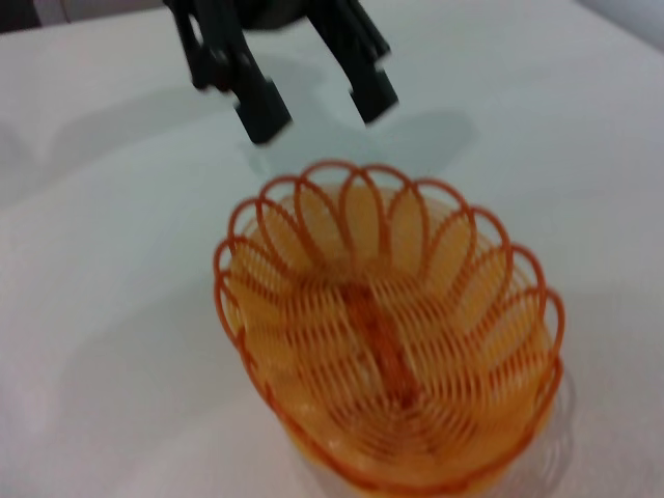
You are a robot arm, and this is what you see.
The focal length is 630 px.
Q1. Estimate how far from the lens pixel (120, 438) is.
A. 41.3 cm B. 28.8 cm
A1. B.

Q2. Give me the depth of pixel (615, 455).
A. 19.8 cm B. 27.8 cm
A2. B.

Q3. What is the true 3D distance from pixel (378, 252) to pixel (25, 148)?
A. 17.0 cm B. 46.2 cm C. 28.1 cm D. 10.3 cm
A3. C.

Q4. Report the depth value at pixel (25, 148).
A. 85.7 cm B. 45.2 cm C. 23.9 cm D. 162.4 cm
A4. B.

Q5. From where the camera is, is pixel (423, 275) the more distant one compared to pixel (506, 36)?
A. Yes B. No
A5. B.

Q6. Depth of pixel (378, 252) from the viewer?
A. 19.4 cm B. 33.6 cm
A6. B.

